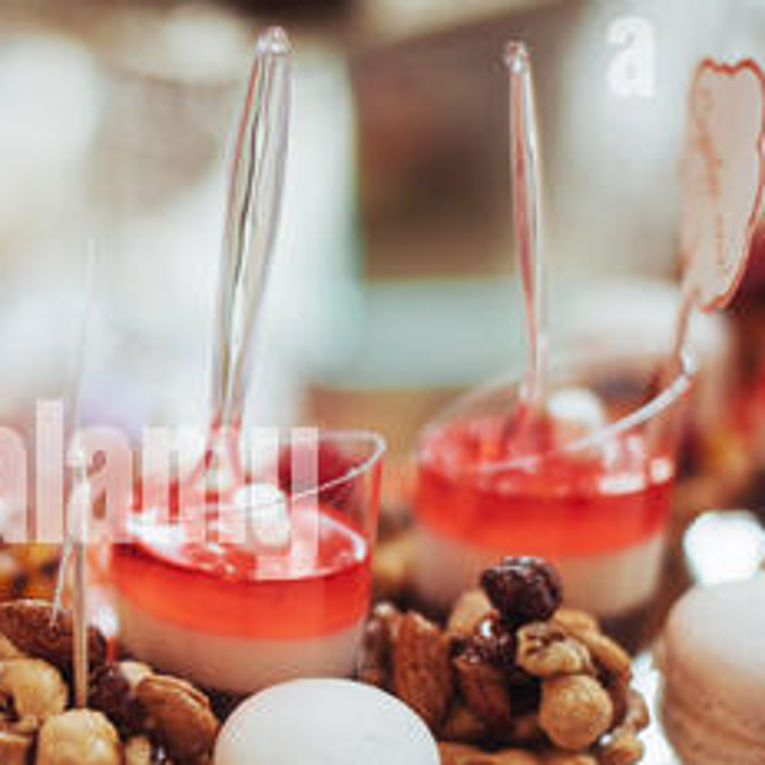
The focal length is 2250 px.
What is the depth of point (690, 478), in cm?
51.3
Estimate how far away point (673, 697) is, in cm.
41.0
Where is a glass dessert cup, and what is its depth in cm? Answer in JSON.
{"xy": [554, 488], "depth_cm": 41.5}
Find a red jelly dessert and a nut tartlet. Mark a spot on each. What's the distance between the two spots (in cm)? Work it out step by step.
Red jelly dessert: at (243, 591), depth ≈ 38.4 cm
Nut tartlet: at (61, 760), depth ≈ 35.7 cm
Difference in the image plane ≈ 4.0 cm
Depth difference = 38.4 - 35.7 = 2.7 cm
Distance = √(difference in the image plane² + depth difference²) = √(4.0² + 2.7²) = 4.8 cm
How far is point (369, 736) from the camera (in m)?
0.364
